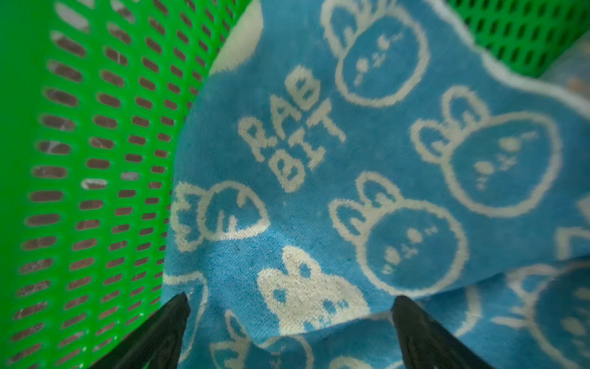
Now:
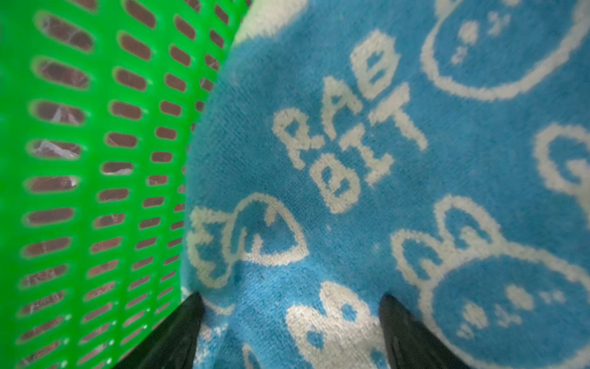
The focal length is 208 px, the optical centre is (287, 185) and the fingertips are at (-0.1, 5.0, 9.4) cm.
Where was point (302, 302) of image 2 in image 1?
[269, 265]
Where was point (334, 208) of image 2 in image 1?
[288, 188]
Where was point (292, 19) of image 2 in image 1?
[245, 60]
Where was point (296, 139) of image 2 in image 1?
[256, 140]
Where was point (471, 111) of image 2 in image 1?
[370, 114]
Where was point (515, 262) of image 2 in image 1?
[410, 211]
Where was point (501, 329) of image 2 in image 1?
[407, 260]
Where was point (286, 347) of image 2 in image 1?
[258, 303]
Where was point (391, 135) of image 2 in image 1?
[322, 134]
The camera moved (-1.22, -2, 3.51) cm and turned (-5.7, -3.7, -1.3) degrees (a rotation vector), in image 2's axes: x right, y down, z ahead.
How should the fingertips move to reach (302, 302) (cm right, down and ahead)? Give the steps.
Match in image 1: (269, 265)
Lens distortion: small
Corrected for the turn = (269, 265) rotated by (5.7, 3.7, 1.3) degrees = (281, 242)
Disparity in y = 242 - 302 = -60 px
Pixels from centre = 242 - 185 = 57 px
Depth = (focal length * move down - pixels from centre * move ahead) / disparity = (208 * (-2) - 57 * 3.51) / (-60) = (-416 - 200.07) / (-60) = -616.07 / (-60) = 10.3 cm
Right of the camera ~ 0.8 cm
Down from the camera ~ 5.4 cm
Offset = (right, down, depth) - fingertips = (0.8, 5.4, 10.3) - (-0.1, 5.0, 9.4) = (0.9, 0.4, 0.9) cm
Is that point where the fingertips would close? maybe
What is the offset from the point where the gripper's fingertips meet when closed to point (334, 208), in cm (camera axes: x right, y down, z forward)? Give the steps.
Match in image 1: (288, 188)
Lens distortion: small
Corrected for the turn = (288, 188) rotated by (5.7, 3.7, 1.3) degrees = (302, 167)
Disparity in y = 167 - 208 = -41 px
Pixels from centre = 167 - 185 = -18 px
Depth = (focal length * move down - pixels from centre * move ahead) / disparity = (208 * (-2) - (-18) * 3.51) / (-41) = (-416 - (-63.18)) / (-41) = -352.82 / (-41) = 8.6 cm
Right of the camera = (x - centre x) * depth / focal length = (334 - 287) * 8.6 / 208 = 1.9 cm
Down from the camera = (y - centre y) * depth / focal length = (208 - 185) * 8.6 / 208 = 1.0 cm
Offset = (right, down, depth) - fingertips = (1.9, 1.0, 8.6) - (-0.1, 5.0, 9.4) = (2.0, -4.0, -0.8) cm
Is that point where the fingertips would close? no
